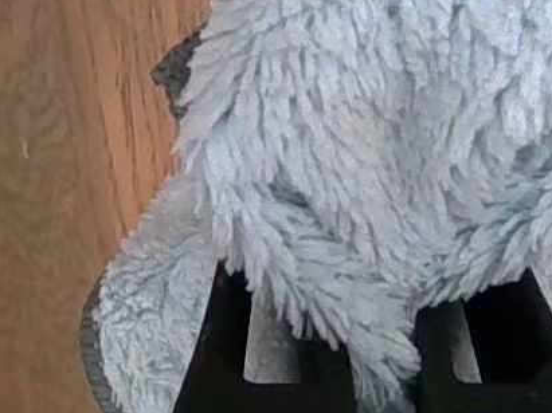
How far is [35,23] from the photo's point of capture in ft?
1.531

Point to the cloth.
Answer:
[466,0]

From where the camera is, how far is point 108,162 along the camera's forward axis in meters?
0.514

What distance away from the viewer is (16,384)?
60.5 cm

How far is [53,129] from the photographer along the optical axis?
501 millimetres

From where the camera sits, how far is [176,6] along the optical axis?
0.463 metres

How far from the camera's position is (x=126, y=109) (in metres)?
0.496

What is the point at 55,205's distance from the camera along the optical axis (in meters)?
0.530

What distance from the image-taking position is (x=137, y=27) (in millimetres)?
469
